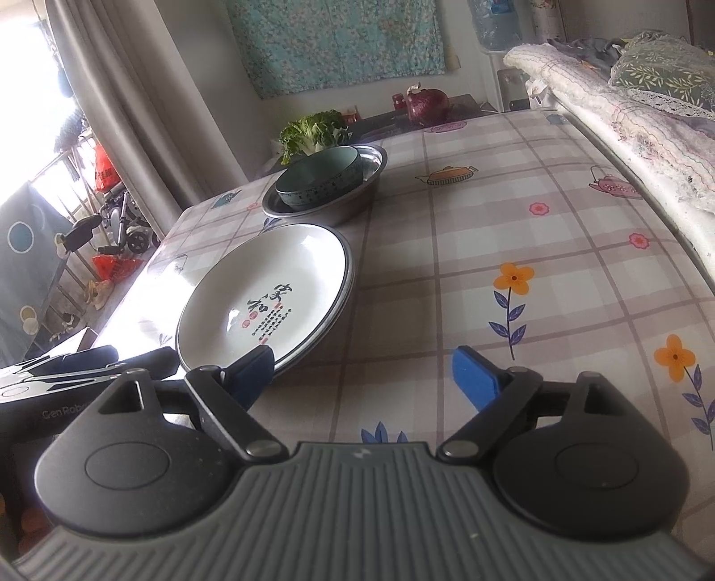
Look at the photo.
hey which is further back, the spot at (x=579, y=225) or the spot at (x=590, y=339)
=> The spot at (x=579, y=225)
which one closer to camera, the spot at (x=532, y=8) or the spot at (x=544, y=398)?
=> The spot at (x=544, y=398)
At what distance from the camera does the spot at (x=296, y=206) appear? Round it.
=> 15 inches
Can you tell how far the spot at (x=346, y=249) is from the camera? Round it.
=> 12 inches
